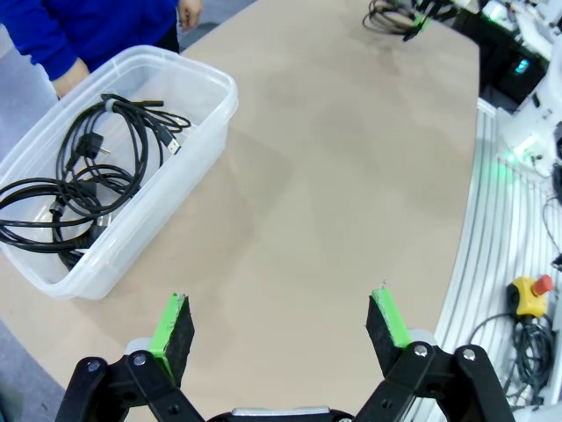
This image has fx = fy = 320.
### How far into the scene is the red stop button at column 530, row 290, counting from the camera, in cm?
Approx. 50.6 centimetres

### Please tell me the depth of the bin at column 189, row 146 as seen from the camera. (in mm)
Approx. 322 millimetres

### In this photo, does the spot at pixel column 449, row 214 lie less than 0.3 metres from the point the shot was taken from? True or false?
False

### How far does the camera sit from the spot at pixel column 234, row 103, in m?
Approx. 0.367 metres

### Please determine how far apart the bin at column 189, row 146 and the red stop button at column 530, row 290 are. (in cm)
Approx. 68.6 centimetres

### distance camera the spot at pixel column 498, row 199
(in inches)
Approx. 26.6 inches

